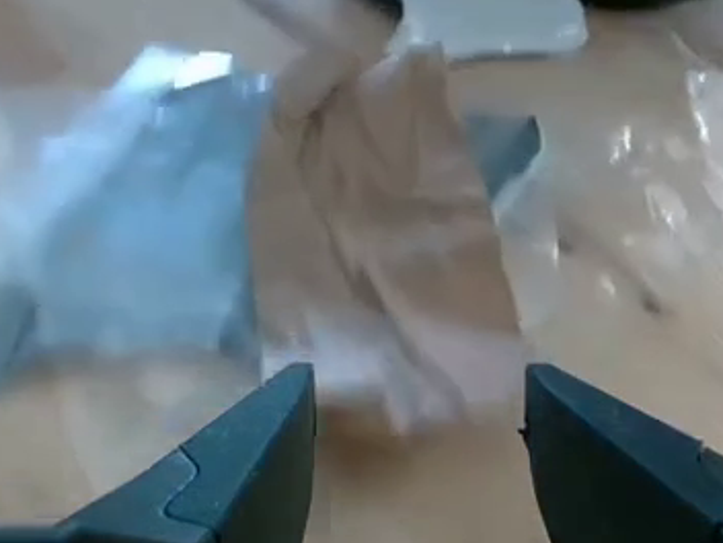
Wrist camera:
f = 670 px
The scraps at column 220, row 219 to the surface at column 395, row 142, how far? Round it. Use a full sentence. -> The scraps at column 220, row 219 and the surface at column 395, row 142 sit about 5 centimetres from each other.
The scraps at column 220, row 219 is how far from the camera? Round it. Use a full sentence. -> From the lens, the scraps at column 220, row 219 is about 18 centimetres away.
Compared to the surface at column 395, row 142, how much farther from the lens is the surface at column 169, row 62? Round it. Use a full sentence. -> In this image, the surface at column 169, row 62 is behind the surface at column 395, row 142 by roughly 5 centimetres.
Quick one: depth of the surface at column 436, row 286? Round it. Use a full sentence. -> From the viewpoint of this photo, the surface at column 436, row 286 is 15 centimetres away.
Give the depth of the surface at column 680, row 330 relative to the camera. Round it. Use a full sentence. -> The z-distance from the camera to the surface at column 680, row 330 is 17 centimetres.
If I drew a straight line from the surface at column 276, row 422 to the surface at column 118, row 208, how long would it be? Round it. Use a full sentence. -> The direct distance between the surface at column 276, row 422 and the surface at column 118, row 208 works out to 12 centimetres.
What's the 3D distance the surface at column 588, row 360 to the surface at column 680, row 330? Round it. Use a full sentence. -> In the real scene, the surface at column 588, row 360 and the surface at column 680, row 330 are separated by 3 centimetres, point to point.
